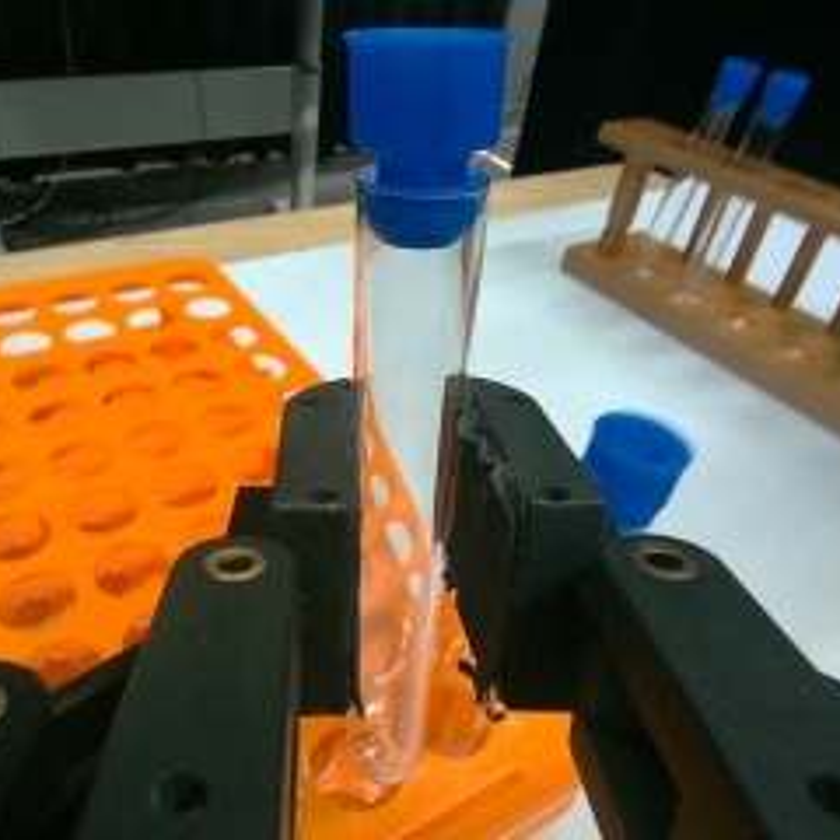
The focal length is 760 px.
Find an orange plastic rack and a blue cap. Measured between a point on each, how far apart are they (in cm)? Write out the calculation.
Orange plastic rack: at (99, 383), depth ≈ 24.4 cm
Blue cap: at (428, 75), depth ≈ 5.9 cm
Gap in the image plane ≈ 8.3 cm
Depth gap = 24.4 - 5.9 = 18.5 cm
Straight-line distance = √(gap in the image plane² + depth gap²) = √(8.3² + 18.5²) = 20.3 cm
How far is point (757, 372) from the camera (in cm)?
36.2
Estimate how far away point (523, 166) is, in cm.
159.3
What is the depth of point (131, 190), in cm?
208.1
